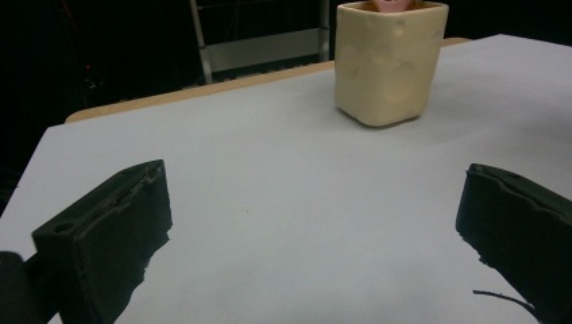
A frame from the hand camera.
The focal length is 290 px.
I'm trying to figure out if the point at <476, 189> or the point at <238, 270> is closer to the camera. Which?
point at <476, 189>

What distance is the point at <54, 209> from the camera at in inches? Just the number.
9.2

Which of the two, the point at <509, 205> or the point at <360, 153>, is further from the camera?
point at <360, 153>

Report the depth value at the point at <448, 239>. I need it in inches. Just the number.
7.5

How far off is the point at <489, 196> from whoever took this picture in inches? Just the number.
3.1

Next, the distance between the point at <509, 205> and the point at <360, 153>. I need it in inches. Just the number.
8.1

